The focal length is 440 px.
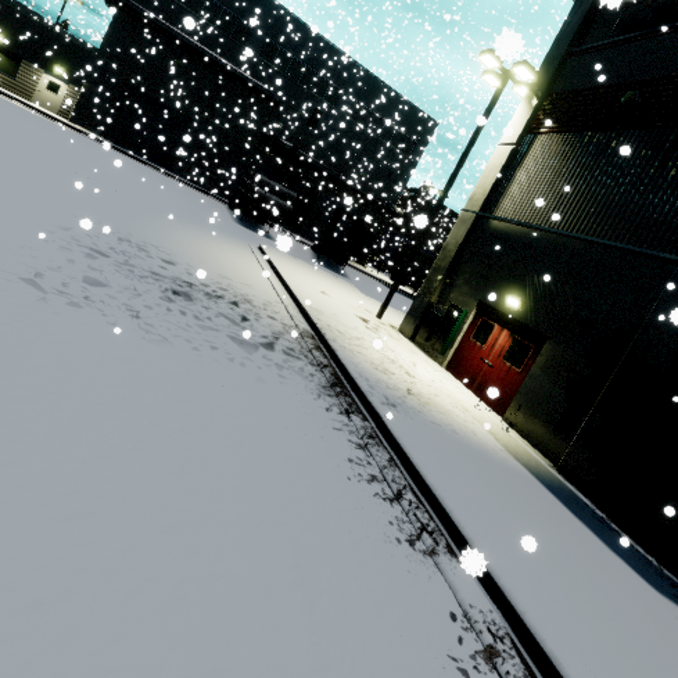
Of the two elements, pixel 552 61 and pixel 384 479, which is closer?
pixel 384 479

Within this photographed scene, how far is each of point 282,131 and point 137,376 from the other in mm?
34682

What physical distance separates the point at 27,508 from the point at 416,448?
15.1 feet

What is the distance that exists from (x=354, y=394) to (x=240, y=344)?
86.1 inches

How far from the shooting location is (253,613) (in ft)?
10.7

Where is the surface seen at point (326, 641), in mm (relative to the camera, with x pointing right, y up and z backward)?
(-65, -2104, -3349)

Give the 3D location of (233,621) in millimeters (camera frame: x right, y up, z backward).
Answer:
(-667, -1832, -3166)

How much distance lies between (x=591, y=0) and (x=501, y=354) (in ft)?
38.6

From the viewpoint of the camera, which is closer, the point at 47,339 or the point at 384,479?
the point at 47,339

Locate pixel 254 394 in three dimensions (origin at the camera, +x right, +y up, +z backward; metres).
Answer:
(-1.14, -0.75, -6.41)

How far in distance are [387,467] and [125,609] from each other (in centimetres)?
365

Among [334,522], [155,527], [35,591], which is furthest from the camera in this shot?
[334,522]

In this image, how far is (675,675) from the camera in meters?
4.40

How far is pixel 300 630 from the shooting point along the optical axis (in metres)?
3.32

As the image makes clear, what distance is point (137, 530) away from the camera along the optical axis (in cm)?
349

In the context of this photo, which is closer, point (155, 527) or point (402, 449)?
point (155, 527)

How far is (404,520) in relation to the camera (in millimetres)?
5210

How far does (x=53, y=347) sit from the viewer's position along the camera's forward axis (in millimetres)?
5163

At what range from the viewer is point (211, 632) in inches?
119

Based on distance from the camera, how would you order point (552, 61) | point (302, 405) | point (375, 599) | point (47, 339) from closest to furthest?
point (375, 599) < point (47, 339) < point (302, 405) < point (552, 61)

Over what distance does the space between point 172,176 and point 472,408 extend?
29.7m

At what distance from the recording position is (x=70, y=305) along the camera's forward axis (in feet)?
20.6

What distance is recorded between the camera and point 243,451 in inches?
198
